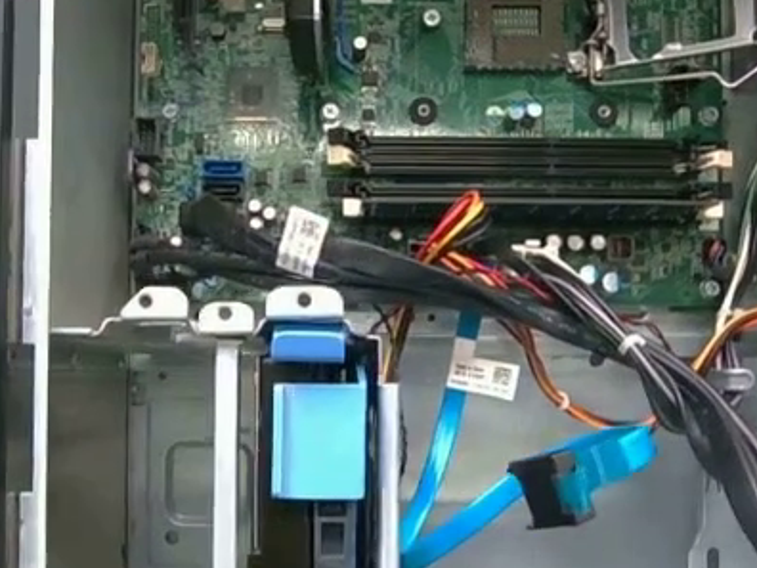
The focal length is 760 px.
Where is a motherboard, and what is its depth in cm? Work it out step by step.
Pixel: (480, 64)
Edge pixels: (138, 99), (723, 99)
Size in pixels = 723 − 138 = 585 px
Actual size ≈ 24.2 cm
Depth = focal length × actual size ÷ size in pixels = 760 × 24.2 ÷ 585 = 31.4 cm
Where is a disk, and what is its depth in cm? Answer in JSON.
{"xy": [318, 438], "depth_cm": 17.2}
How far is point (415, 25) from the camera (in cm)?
31.5
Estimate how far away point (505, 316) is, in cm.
25.4
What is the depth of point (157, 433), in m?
0.326
